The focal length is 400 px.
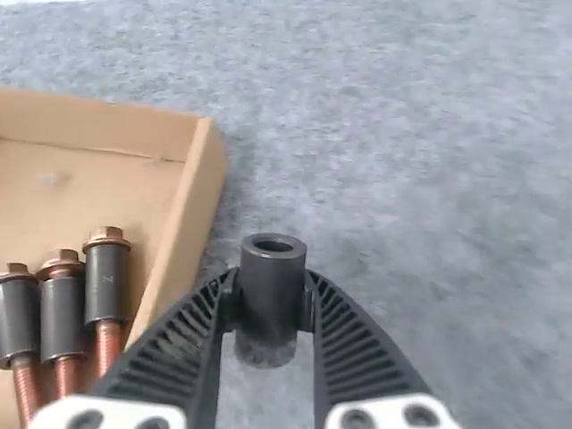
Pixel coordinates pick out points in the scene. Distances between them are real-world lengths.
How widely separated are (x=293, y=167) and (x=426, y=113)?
0.298 feet

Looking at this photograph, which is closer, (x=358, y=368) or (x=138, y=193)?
(x=358, y=368)

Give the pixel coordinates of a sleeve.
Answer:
(271, 299)

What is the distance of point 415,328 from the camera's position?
0.195 meters

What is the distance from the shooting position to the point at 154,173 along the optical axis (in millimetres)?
240

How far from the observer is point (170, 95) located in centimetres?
27.4

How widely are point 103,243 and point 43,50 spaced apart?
0.630 ft

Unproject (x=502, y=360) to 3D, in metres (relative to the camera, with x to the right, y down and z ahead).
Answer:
(0.101, 0.069, 0.186)

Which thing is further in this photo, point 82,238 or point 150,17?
point 150,17

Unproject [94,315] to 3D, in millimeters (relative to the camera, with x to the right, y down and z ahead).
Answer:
(-87, 48, 188)

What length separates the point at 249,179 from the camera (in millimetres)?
239

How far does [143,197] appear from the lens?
23.4 cm

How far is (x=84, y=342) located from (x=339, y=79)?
8.39 inches

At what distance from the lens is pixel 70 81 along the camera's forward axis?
288 mm

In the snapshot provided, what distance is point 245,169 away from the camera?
0.242m

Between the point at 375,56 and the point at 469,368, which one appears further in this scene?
the point at 375,56

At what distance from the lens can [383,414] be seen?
7.5 centimetres

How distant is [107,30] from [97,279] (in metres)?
0.207
